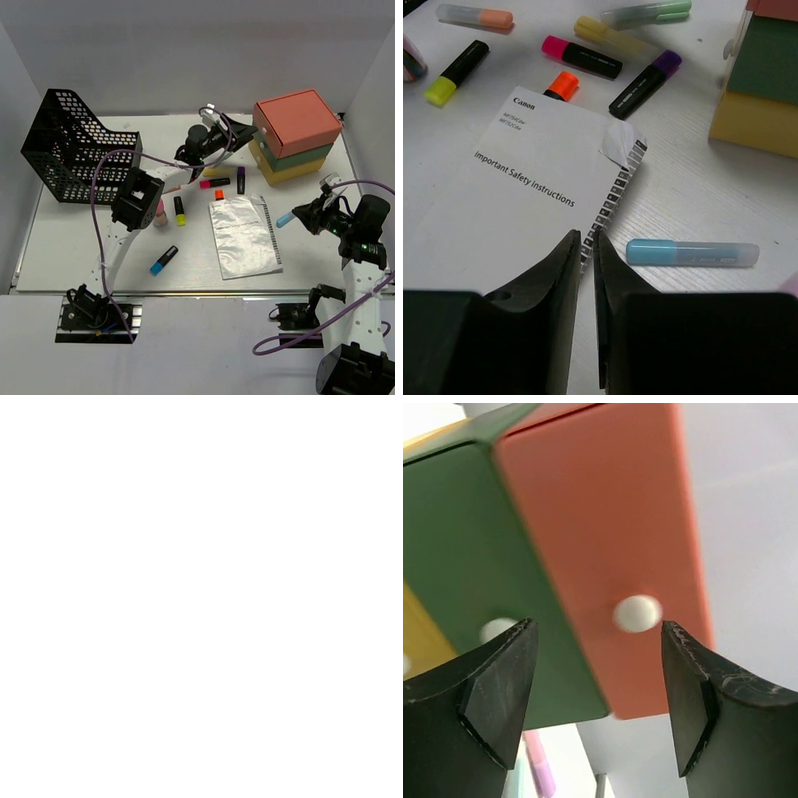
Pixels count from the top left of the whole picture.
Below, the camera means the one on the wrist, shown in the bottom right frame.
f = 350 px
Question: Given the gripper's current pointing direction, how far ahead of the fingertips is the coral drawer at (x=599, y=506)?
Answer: It's 4.6 cm.

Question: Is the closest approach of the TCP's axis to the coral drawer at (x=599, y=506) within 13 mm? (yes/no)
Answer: no

